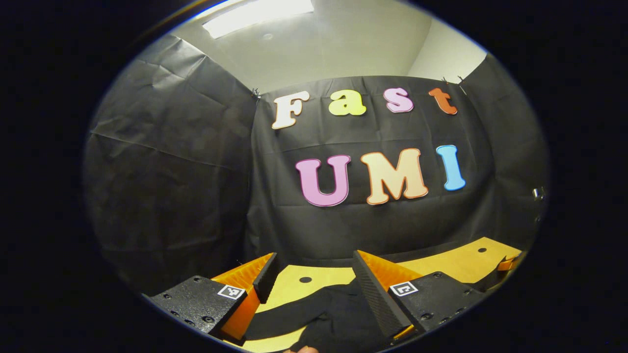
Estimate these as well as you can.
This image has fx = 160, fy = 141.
<question>Depth estimate for pixel x=336, y=65, please.
Options: 303.8 centimetres | 162.0 centimetres</question>
<answer>162.0 centimetres</answer>
<question>What's the distance from my viewpoint to pixel x=336, y=181?
Options: 80.8 centimetres | 43.4 centimetres</question>
<answer>80.8 centimetres</answer>
<question>Pixel x=203, y=244 and pixel x=345, y=118: how much farther off is the second one?
Options: 16.9 centimetres | 36.0 centimetres | 7.9 centimetres</question>
<answer>36.0 centimetres</answer>
